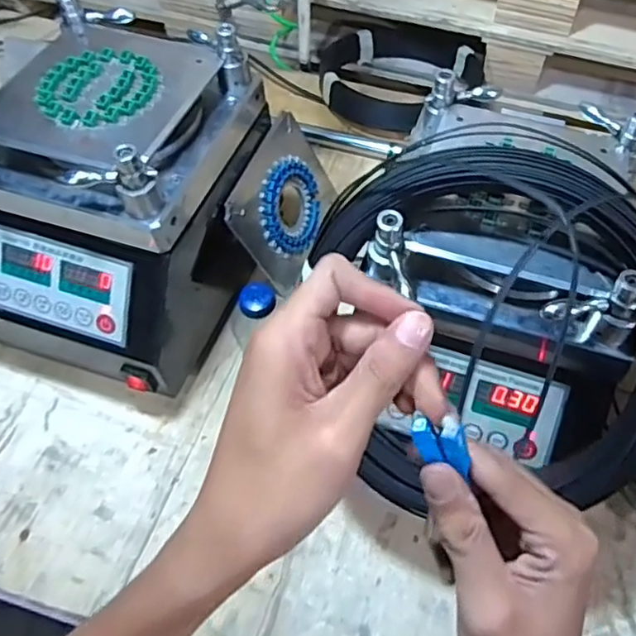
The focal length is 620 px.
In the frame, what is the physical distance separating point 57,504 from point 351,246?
0.412 m

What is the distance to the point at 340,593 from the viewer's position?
0.624 meters

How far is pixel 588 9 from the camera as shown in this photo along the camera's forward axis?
0.924 m

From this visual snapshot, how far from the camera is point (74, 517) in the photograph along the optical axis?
67.7 cm

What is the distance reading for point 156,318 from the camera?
0.614m

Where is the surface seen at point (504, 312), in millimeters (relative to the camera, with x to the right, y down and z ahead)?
(145, -8, 469)

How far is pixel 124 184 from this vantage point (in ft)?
1.682

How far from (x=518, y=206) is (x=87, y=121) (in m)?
0.381

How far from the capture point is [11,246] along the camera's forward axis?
2.053 ft

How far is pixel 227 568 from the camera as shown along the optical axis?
0.279m

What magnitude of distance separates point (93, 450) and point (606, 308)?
1.729 feet

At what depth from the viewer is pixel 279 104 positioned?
95.2cm

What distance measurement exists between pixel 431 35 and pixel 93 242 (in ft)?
2.251

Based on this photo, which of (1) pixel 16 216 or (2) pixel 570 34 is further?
(2) pixel 570 34

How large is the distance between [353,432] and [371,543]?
40.7cm

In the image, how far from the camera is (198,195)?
59.6 cm

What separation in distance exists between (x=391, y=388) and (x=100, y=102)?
0.426 meters

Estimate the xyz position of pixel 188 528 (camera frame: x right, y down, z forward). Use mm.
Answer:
(-50, 82, 294)

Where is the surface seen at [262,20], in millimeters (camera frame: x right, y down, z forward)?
(-99, -543, 1052)

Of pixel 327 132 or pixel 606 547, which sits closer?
pixel 606 547
